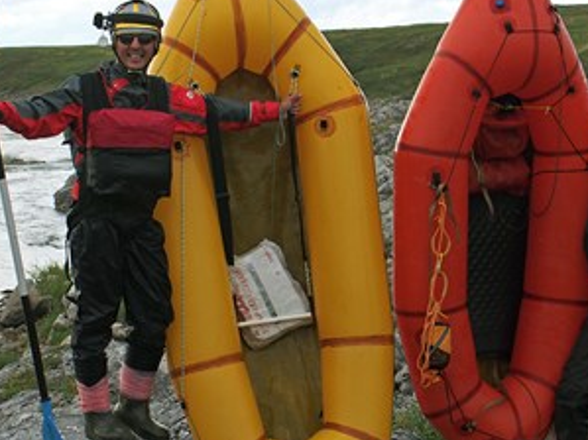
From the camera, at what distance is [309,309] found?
22.5 ft

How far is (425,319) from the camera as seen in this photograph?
6.52m

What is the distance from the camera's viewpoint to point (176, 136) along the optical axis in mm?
6343

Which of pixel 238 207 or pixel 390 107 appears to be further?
pixel 390 107

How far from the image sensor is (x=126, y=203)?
586cm

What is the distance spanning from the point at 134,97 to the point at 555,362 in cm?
297

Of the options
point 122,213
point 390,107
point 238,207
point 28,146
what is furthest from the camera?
point 28,146

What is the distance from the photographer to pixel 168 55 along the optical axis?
6.62m

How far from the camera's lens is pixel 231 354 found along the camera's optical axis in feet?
21.0

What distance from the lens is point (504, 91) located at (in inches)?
264

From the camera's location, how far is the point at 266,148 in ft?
23.2

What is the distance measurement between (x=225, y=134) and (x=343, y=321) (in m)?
1.42

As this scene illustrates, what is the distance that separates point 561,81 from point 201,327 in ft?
8.62

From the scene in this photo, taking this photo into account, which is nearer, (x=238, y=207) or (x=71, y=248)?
(x=71, y=248)

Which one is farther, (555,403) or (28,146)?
(28,146)

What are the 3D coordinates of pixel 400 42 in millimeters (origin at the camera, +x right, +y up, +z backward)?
(5351, 8999, -56863)

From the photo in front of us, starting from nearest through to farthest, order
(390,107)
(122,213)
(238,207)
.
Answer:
(122,213) → (238,207) → (390,107)

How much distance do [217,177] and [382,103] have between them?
1174 inches

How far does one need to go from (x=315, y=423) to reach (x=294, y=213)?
1324mm

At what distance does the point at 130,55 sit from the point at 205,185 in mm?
967

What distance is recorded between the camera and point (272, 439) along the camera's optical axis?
21.6 ft

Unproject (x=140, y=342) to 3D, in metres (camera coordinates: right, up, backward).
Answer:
(-0.86, -0.69, -6.19)

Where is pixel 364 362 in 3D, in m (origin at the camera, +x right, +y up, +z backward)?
(0.41, -0.83, -6.51)
